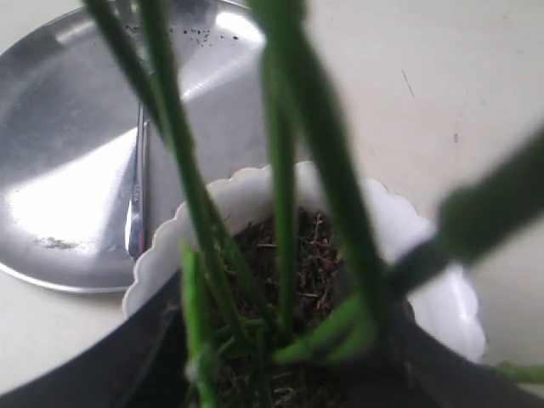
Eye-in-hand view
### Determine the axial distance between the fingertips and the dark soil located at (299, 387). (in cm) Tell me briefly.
Something like 1.8 cm.

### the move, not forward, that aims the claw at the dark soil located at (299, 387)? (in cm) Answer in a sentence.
Jog 1.1 cm to the right and 5.2 cm down.

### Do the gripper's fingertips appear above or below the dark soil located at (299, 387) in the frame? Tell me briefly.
The gripper's fingertips appear above the dark soil located at (299, 387) in the frame.

